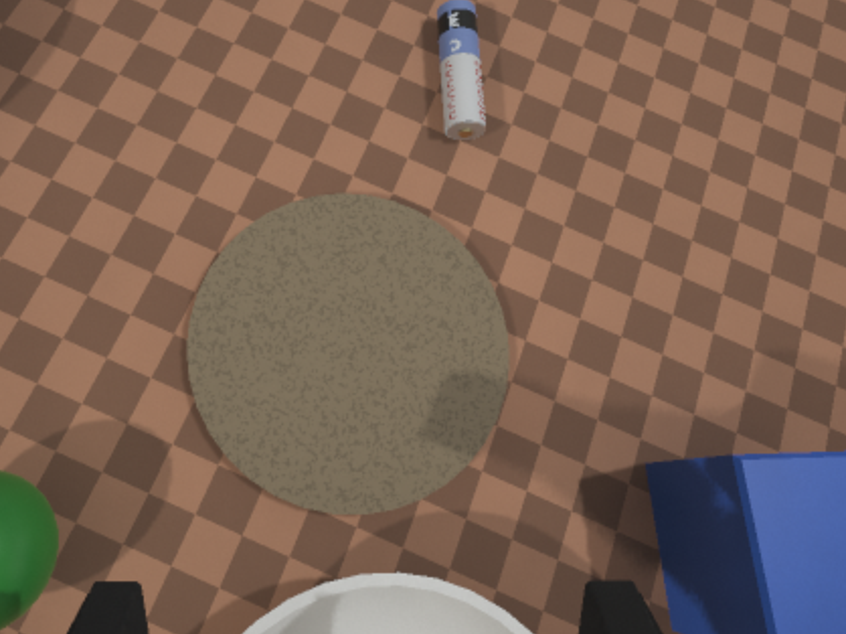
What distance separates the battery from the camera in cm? 25.0
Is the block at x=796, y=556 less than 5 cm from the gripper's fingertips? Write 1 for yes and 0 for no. 0
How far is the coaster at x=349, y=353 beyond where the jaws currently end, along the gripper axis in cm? 10.4
